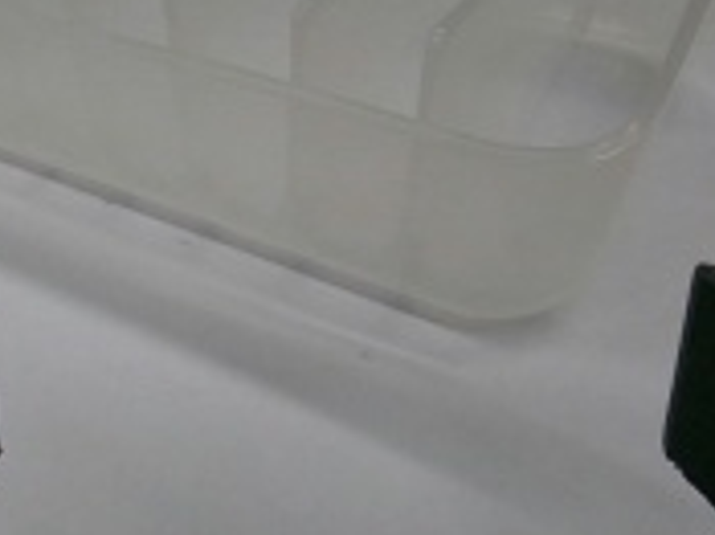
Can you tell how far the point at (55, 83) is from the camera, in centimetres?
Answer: That's 19.1 centimetres.
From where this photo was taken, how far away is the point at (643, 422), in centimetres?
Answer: It's about 17.6 centimetres away.
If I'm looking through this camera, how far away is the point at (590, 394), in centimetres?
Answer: Its depth is about 18.1 centimetres.
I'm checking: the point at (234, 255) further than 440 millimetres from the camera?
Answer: no
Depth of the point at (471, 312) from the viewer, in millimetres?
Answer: Estimated at 183 millimetres.
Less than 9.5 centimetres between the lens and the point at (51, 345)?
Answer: no
